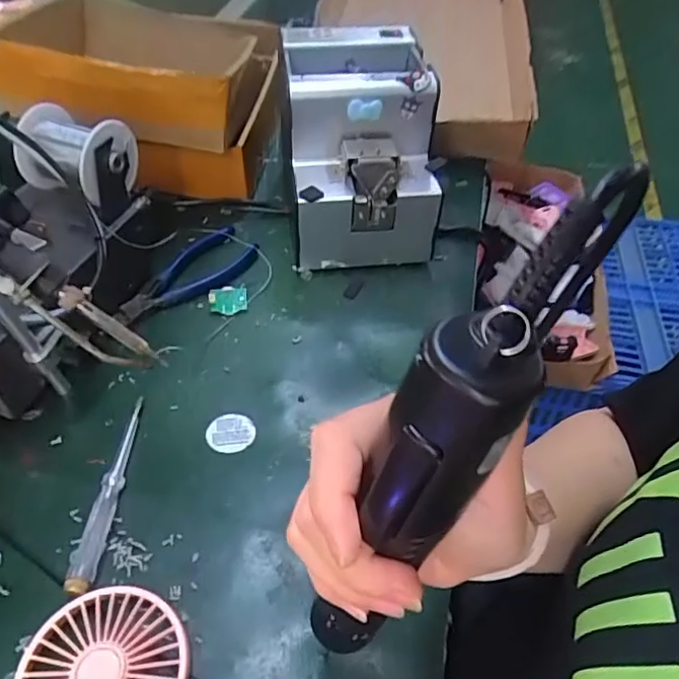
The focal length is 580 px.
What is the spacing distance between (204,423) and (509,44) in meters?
1.003

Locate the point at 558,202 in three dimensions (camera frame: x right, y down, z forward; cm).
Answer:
(41.5, -26.0, 110.5)

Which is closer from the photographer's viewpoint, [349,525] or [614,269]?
[349,525]

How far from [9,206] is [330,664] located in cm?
30.4

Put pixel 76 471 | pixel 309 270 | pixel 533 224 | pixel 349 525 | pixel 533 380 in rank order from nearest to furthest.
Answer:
pixel 533 380 → pixel 349 525 → pixel 76 471 → pixel 309 270 → pixel 533 224

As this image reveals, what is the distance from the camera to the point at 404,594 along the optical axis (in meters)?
0.215

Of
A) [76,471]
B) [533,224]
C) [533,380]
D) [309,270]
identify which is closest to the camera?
[533,380]

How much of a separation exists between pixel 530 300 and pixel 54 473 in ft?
1.161

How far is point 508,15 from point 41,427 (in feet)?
3.417

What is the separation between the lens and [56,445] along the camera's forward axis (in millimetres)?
411

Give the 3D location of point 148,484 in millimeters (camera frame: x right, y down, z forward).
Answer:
(-127, 97, 389)

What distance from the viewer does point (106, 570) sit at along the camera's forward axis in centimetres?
35.7

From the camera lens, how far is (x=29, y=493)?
0.384m

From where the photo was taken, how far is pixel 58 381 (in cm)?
42.6

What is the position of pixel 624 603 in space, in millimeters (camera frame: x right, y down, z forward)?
(122, 112, 249)

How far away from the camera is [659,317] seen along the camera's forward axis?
0.971 m

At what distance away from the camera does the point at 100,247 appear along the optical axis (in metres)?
0.432

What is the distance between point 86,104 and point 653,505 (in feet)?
1.723

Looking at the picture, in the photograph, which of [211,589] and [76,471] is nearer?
[211,589]

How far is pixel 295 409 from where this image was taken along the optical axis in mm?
439

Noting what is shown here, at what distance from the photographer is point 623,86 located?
2313 millimetres

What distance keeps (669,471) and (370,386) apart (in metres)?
0.223

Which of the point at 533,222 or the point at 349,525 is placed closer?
the point at 349,525
